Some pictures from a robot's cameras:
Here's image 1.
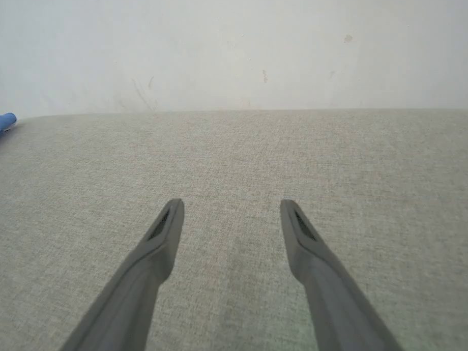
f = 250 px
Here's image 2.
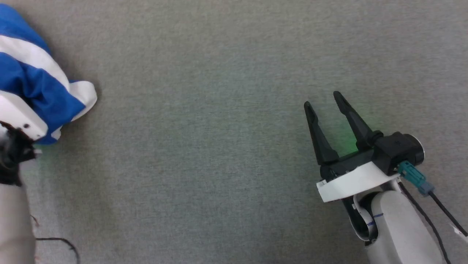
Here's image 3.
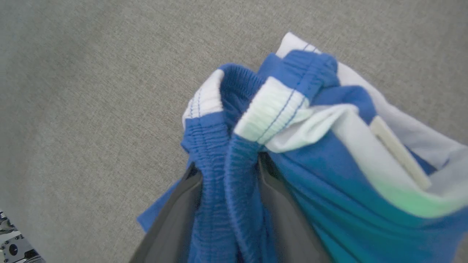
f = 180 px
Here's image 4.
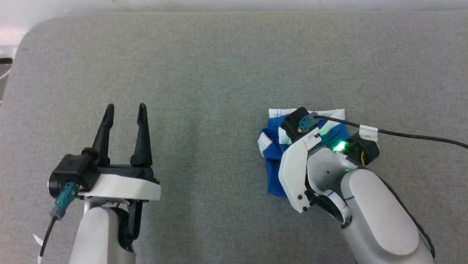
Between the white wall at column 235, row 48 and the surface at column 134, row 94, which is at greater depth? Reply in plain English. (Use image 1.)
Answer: As for the white wall at column 235, row 48 and the surface at column 134, row 94, the farther away is the surface at column 134, row 94.
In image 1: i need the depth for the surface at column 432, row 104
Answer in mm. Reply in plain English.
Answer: The z-distance from the camera to the surface at column 432, row 104 is 374 millimetres.
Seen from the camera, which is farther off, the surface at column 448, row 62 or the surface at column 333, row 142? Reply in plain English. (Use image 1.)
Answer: Of the surface at column 448, row 62 and the surface at column 333, row 142, the one sitting further away is the surface at column 448, row 62.
